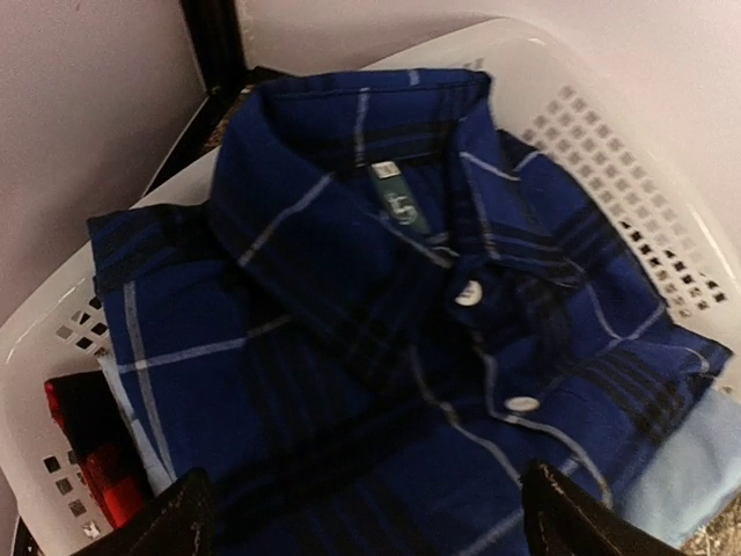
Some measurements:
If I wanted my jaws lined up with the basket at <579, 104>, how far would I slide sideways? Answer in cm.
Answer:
Right 12.3 cm
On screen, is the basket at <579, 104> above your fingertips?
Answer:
Yes
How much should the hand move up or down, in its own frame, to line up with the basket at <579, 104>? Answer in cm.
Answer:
Up 10.2 cm
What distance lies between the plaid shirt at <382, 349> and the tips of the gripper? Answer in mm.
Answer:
About 63 mm
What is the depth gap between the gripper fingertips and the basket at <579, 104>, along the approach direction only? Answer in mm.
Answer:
About 153 mm
